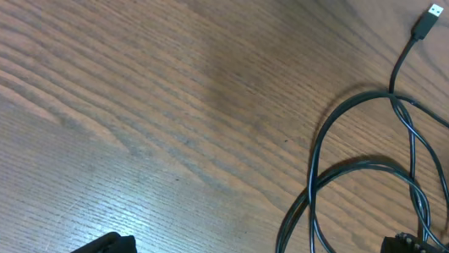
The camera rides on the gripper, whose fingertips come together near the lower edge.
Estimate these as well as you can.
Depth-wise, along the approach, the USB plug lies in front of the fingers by 255 millimetres.
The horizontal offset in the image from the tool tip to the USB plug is 177 millimetres right.
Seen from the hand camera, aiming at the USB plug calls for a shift up.
